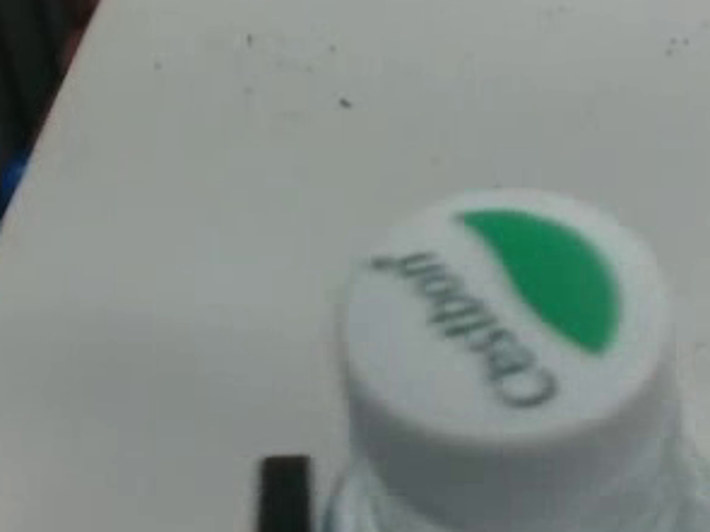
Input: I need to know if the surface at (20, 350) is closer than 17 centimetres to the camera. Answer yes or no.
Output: no
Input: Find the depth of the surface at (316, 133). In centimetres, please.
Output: 42.8 centimetres, roughly.
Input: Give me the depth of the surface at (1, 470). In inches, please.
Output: 14.1 inches or so.
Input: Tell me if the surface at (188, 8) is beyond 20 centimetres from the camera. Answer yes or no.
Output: yes
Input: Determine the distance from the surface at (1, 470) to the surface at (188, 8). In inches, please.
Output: I'd say 7.0 inches.
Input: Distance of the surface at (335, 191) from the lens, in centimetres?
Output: The depth is 41.3 centimetres.
